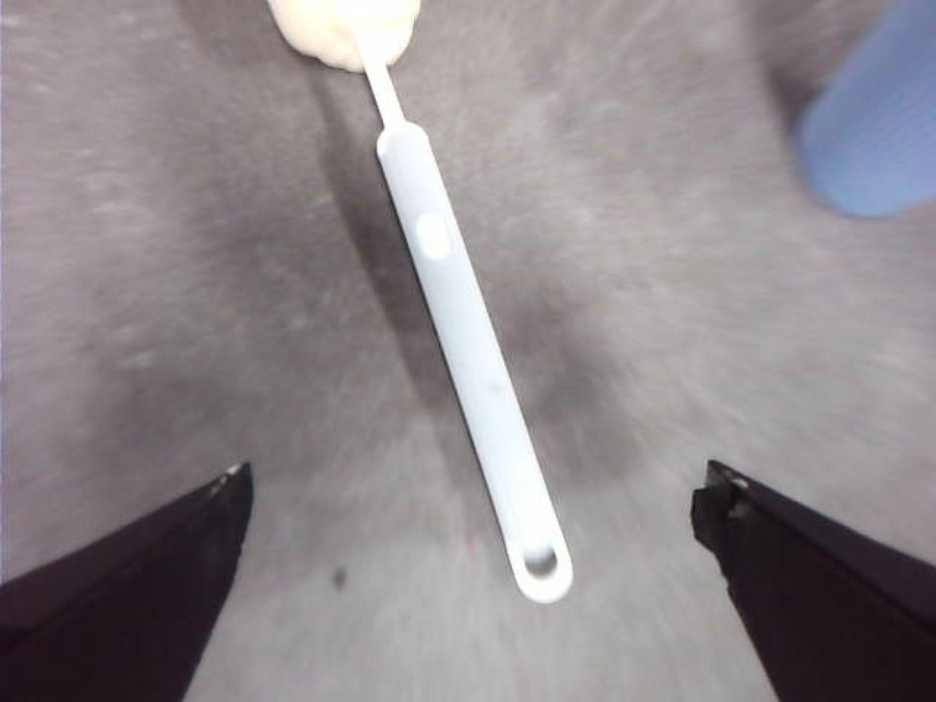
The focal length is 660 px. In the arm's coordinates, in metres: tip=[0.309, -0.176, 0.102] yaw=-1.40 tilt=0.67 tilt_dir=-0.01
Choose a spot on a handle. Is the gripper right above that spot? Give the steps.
Handle: at (465, 344)
Where the gripper would land: (439, 514)
Error right in the picture ≈ 0.007 m
Error up in the picture ≈ 0.056 m
Picture right, in the arm's axes = (cos(yaw), sin(yaw)) = (cos(-1.40), sin(-1.40)) = (0.170, -0.985)
Picture up, in the arm's axes = (-sin(yaw), cos(yaw)) = (0.985, 0.170)
Move = error right × picture right + error up × picture up = 0.007 × (0.170, -0.985) + 0.056 × (0.985, 0.170) = (0.056, 0.003) m
Goal = tip + move = (0.309, -0.176) + (0.056, 0.003) = (0.365, -0.173) m
Length of the move = √(0.056² + 0.003²) = 0.056 m
Lined up (within 0.02 m)? 0.056 ≥ 0.02, so no
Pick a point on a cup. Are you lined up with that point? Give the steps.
Cup: at (876, 123)
Where the gripper would land: (439, 514)
Error right in the picture ≈ 0.150 m
Error up in the picture ≈ 0.134 m
Picture right, in the arm's axes = (cos(yaw), sin(yaw)) = (cos(-1.40), sin(-1.40)) = (0.170, -0.985)
Picture up, in the arm's axes = (-sin(yaw), cos(yaw)) = (0.985, 0.170)
Move = error right × picture right + error up × picture up = 0.150 × (0.170, -0.985) + 0.134 × (0.985, 0.170) = (0.157, -0.125) m
Goal = tip + move = (0.309, -0.176) + (0.157, -0.125) = (0.466, -0.301) m
Length of the move = √(0.157² + (-0.125)²) = 0.201 m
Lined up (within 0.02 m)? 0.201 ≥ 0.02, so no
